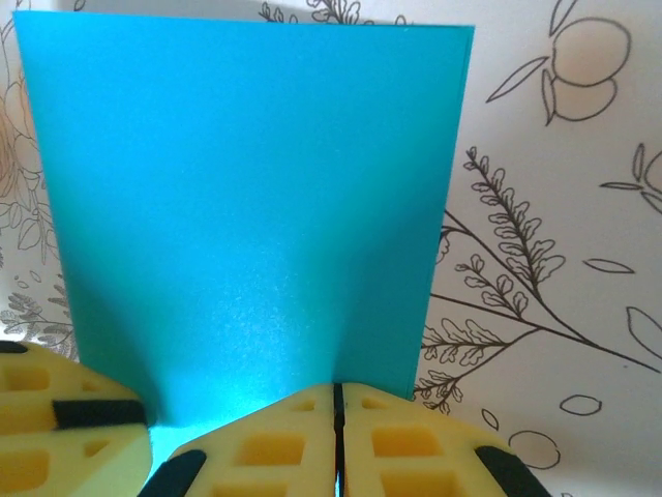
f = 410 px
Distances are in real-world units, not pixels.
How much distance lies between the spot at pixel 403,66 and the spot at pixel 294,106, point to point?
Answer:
~0.8 inches.
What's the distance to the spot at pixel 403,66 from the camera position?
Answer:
~2.6 inches.
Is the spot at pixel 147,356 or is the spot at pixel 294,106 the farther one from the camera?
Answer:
The spot at pixel 147,356.
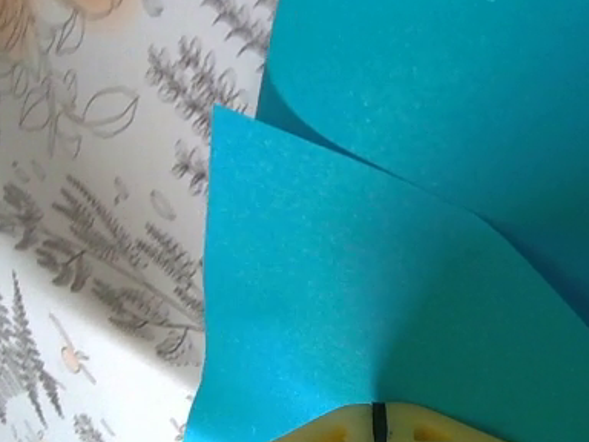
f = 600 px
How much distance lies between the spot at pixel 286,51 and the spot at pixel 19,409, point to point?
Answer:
~7.7 inches.
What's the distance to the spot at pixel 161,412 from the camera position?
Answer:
~5.8 inches.
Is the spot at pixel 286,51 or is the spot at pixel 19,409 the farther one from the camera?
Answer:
The spot at pixel 19,409.
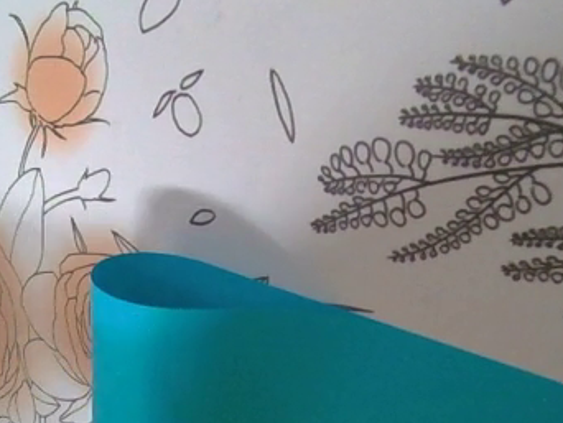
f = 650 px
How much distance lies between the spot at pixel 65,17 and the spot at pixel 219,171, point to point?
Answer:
~1.3 inches.
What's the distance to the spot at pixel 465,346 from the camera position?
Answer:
~2.8 inches.
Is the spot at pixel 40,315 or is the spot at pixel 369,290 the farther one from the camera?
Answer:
The spot at pixel 40,315.
